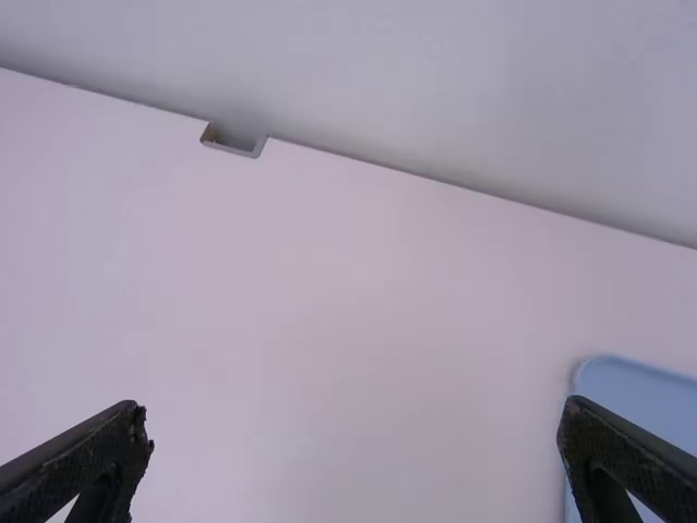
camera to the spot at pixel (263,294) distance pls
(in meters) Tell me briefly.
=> Looking through the camera, the spot at pixel (263,294) is about 0.373 m away.
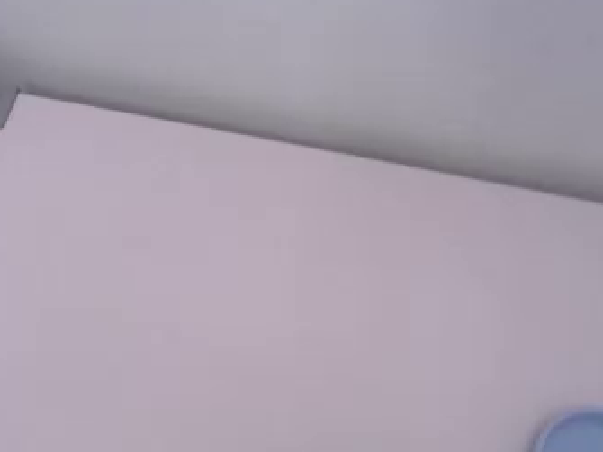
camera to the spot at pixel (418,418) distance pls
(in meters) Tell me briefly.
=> Looking through the camera, the spot at pixel (418,418) is about 0.367 m away.
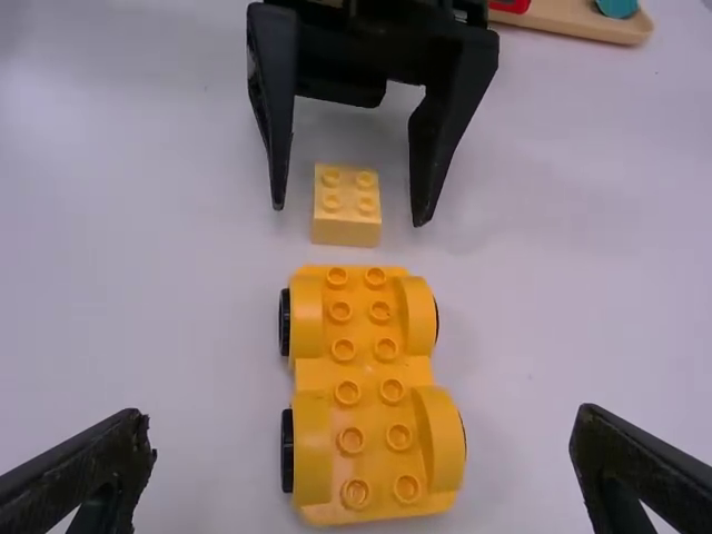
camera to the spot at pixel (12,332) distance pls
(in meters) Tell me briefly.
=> Looking through the camera, the spot at pixel (12,332) is about 0.169 m away.
